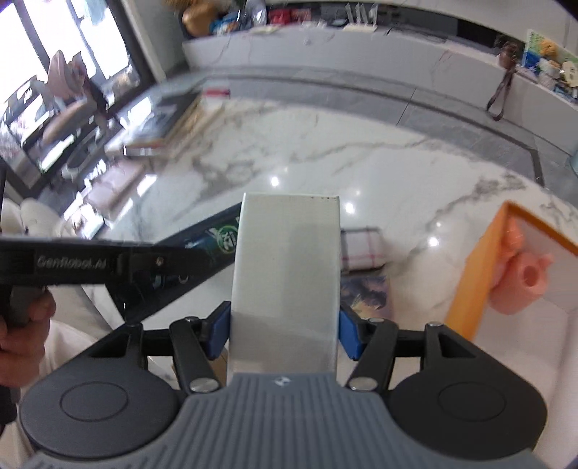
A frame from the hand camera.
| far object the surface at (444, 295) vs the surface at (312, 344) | the surface at (444, 295) |
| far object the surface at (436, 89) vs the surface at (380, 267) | the surface at (436, 89) |
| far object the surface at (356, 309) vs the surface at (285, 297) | the surface at (356, 309) |
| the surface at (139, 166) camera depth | 53.9 centimeters |
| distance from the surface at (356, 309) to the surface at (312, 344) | 18.4 centimeters |
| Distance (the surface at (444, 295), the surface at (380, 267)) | 9.2 centimeters |
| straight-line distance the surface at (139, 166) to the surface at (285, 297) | 57.3 centimeters |
